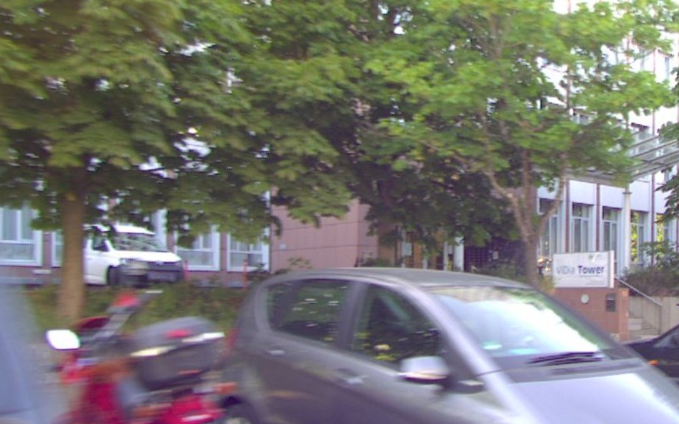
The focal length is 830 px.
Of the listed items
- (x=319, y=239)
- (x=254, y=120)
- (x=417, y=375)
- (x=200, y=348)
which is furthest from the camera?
(x=319, y=239)

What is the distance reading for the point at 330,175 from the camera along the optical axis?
1478 centimetres

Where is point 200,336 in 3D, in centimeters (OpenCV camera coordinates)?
(-64, 56, 390)

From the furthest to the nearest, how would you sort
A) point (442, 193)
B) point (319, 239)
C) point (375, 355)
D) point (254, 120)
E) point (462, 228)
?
point (319, 239), point (462, 228), point (442, 193), point (254, 120), point (375, 355)

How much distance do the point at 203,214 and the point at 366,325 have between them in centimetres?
821

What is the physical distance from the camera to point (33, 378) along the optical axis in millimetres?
2463

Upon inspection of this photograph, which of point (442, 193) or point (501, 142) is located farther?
point (442, 193)

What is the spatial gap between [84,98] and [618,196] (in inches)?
972

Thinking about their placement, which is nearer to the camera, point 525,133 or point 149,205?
point 149,205

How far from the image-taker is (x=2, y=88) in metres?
10.8

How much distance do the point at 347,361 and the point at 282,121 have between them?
9.42 metres

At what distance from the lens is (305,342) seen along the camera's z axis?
18.2 feet

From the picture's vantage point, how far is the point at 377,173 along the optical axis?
1530cm

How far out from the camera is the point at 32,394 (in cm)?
269

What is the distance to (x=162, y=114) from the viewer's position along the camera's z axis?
38.7ft

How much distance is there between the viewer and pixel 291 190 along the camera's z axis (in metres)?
13.1

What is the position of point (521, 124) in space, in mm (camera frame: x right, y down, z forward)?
(2694, -1243, 12214)

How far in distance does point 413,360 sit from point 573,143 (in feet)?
32.9

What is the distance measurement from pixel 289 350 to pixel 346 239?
20.2 meters

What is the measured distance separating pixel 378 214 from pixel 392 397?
11850 mm

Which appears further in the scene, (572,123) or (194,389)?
(572,123)

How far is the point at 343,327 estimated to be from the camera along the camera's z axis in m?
5.26

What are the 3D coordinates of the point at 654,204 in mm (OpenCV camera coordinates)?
(13300, -357, 34138)
